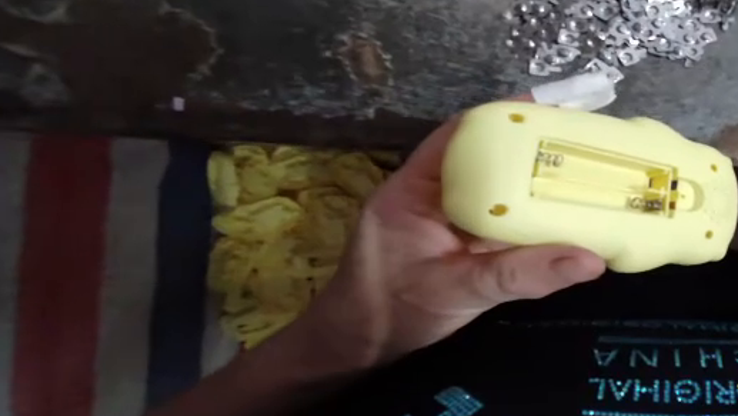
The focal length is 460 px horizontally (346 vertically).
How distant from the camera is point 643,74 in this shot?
0.193 meters

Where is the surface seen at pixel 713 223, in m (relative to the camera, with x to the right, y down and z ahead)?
(0.111, 0.010, 0.146)

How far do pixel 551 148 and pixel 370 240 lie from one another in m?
0.073

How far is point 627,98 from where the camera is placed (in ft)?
0.649

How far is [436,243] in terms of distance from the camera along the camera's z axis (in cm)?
17.6

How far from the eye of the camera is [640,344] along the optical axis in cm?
15.9

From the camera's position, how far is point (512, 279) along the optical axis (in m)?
0.143

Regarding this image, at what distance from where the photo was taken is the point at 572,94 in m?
0.146

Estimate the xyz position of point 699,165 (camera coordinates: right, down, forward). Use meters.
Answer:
(0.107, -0.021, 0.149)

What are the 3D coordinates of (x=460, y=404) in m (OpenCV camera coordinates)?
(0.023, 0.082, 0.163)

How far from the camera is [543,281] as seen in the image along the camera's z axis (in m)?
0.137

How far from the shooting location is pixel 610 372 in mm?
151

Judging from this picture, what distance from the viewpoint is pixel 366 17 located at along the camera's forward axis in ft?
0.807
